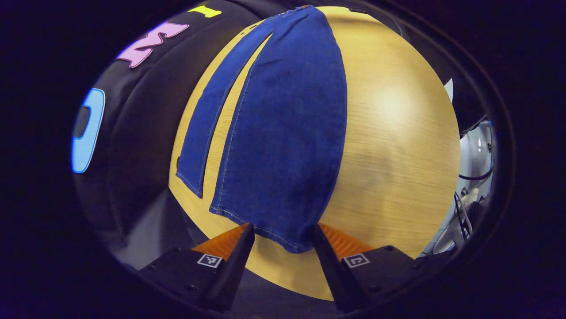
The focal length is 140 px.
From the look of it, the point at column 318, row 144 is 14 cm from the camera.
The camera is separated from the point at column 394, row 137 by 10 cm.
From the look of it, the point at column 316, row 218 is 13 cm from the camera.
The estimated depth of the point at column 342, row 75 from the camera is 13 cm.
Straight-line distance, the point at column 231, row 67 to the point at column 318, row 144: 37 cm.
The point at column 235, row 183 has a depth from the camera of 20 cm.
From the look of it, the point at column 231, row 67 is 29 cm from the camera.
The point at column 197, row 191 lies at roughly 28 cm from the camera.
